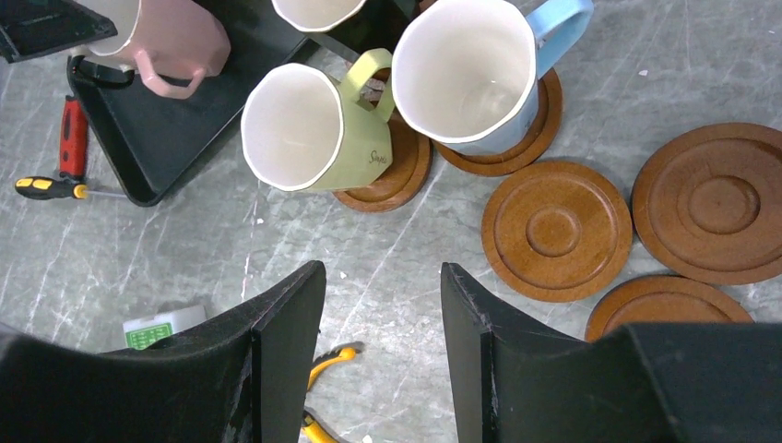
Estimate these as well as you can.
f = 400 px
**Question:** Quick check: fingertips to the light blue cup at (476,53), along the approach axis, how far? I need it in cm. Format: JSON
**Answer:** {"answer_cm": 18}

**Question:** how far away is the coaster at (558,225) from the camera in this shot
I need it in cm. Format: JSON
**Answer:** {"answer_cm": 31}

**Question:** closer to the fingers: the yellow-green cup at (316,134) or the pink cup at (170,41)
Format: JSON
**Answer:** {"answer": "yellow-green cup"}

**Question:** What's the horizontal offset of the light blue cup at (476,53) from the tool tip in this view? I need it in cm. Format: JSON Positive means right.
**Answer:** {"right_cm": 6}

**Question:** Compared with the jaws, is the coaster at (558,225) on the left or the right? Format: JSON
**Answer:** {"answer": "right"}

